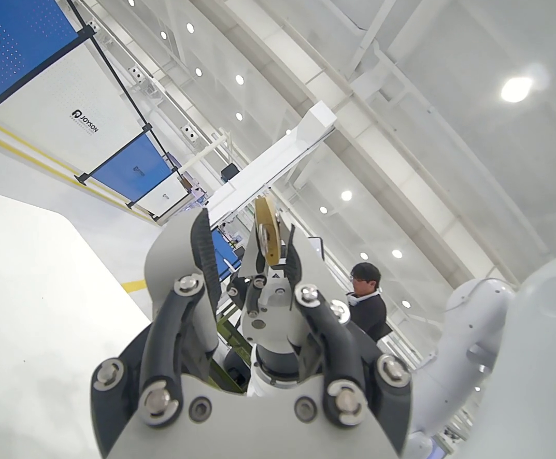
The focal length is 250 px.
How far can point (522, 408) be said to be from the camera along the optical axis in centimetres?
24.2

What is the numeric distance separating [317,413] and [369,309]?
177.0cm

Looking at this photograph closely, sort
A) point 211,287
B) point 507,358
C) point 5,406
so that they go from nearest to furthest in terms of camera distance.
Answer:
1. point 211,287
2. point 5,406
3. point 507,358

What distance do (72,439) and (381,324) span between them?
1699 millimetres

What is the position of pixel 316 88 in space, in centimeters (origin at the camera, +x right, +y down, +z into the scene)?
(92.8, -340.1, 604.9)

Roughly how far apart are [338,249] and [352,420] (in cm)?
774.7

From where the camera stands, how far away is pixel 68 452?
0.710ft

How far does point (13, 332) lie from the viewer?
0.25 meters

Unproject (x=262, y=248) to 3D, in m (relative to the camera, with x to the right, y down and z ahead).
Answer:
(-0.011, 0.014, 0.182)

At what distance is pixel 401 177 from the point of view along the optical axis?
586.6cm

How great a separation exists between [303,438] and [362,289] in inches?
73.34

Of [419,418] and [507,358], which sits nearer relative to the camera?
[507,358]

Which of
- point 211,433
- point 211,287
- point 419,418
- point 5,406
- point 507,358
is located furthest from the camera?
point 419,418

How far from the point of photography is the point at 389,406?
0.08 m

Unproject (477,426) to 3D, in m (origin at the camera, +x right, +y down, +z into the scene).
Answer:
(0.237, 0.233, 0.277)

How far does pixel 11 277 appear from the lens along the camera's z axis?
30.2cm

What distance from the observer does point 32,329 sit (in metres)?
0.28

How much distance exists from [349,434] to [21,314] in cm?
41.7

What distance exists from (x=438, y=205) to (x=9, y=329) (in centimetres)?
689.8

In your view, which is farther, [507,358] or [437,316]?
[437,316]

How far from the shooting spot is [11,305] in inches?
10.75

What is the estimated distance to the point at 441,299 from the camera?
633.5 cm

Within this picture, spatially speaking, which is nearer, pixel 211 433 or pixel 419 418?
pixel 211 433
